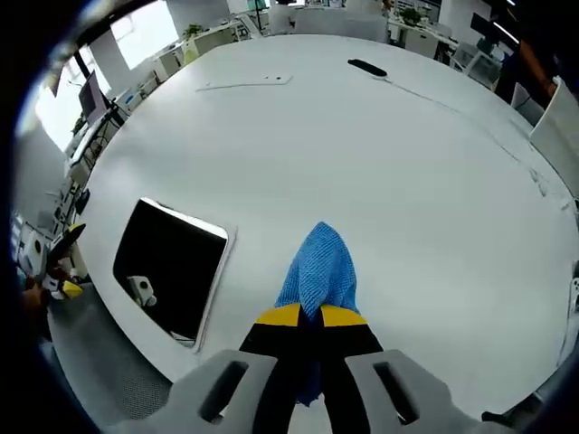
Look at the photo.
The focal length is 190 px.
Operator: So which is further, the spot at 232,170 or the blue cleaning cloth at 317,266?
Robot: The farther one is the spot at 232,170.
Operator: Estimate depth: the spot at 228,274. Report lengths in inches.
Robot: 7.4 inches or so.
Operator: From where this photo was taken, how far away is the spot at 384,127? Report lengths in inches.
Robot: The spot at 384,127 sits about 10.2 inches away.
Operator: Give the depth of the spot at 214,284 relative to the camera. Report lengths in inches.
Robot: 7.2 inches, roughly.
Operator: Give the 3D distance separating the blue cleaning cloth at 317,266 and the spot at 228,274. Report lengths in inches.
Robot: Close to 5.0 inches.
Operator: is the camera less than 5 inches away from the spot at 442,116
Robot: no
